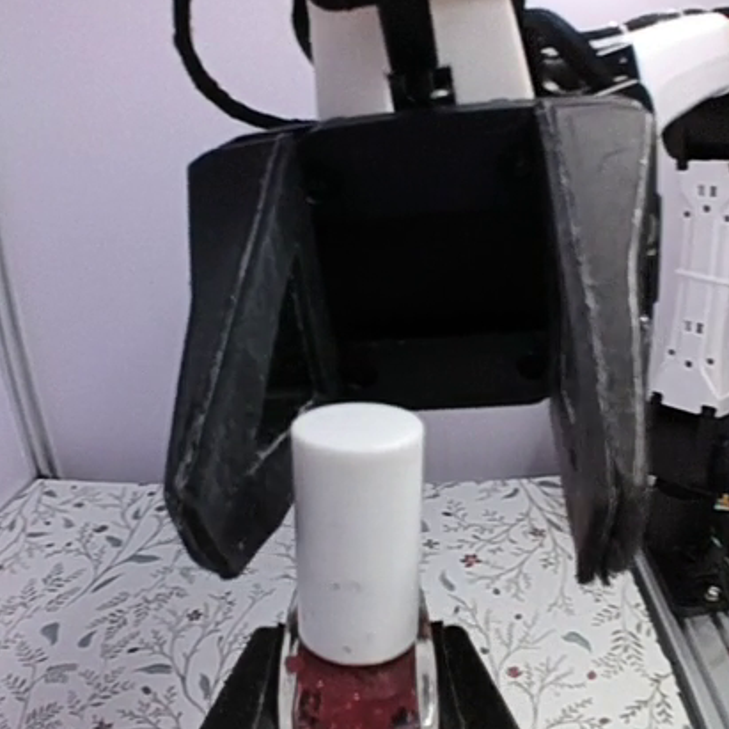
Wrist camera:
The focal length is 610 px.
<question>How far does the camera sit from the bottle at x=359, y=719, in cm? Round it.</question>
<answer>6 cm.</answer>
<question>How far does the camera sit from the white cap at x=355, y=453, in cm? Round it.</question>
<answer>6 cm.</answer>
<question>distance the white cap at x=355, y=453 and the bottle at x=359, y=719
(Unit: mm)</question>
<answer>35 mm.</answer>
